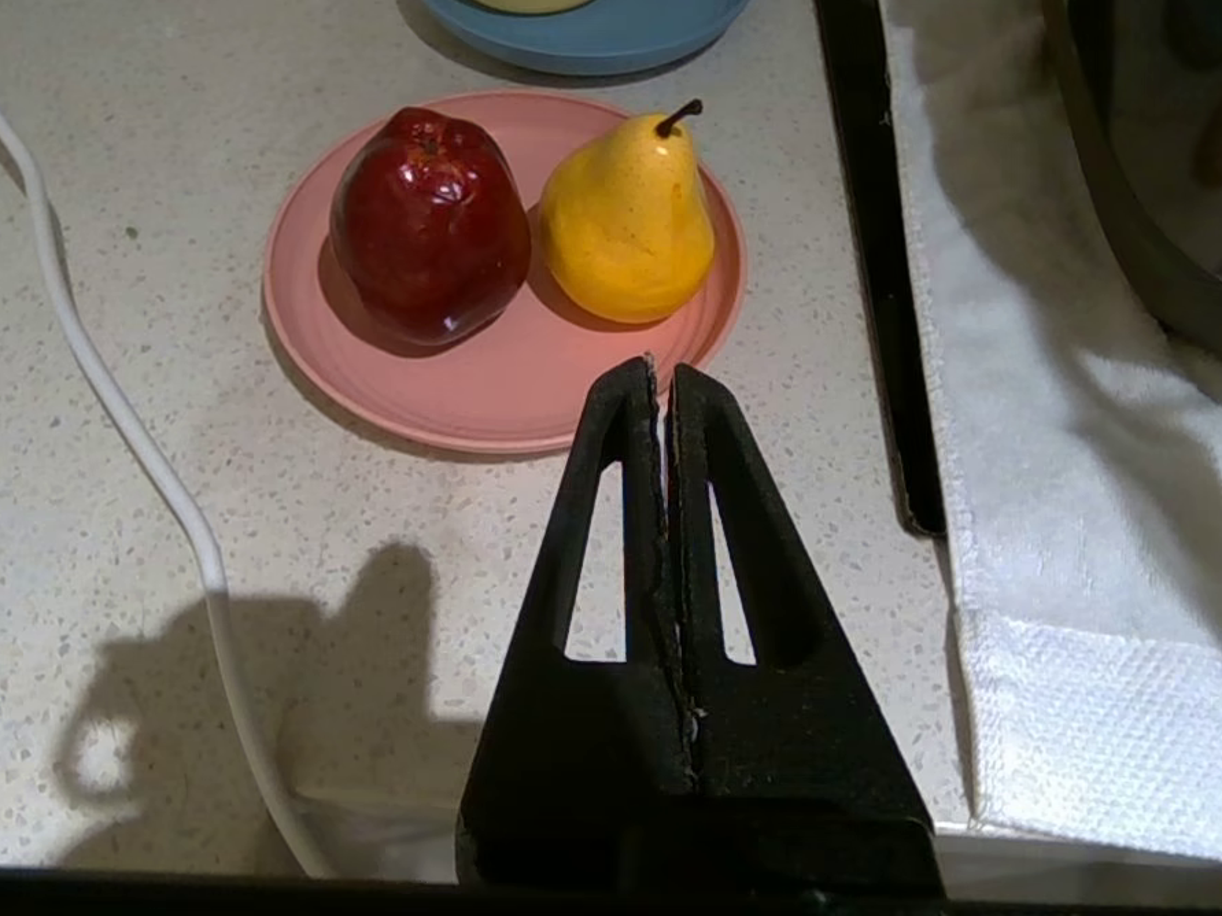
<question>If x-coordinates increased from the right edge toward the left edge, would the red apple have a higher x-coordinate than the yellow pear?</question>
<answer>yes</answer>
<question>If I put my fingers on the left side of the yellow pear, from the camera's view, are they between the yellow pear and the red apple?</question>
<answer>yes</answer>
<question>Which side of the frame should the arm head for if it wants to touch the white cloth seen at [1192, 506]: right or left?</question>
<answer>right</answer>
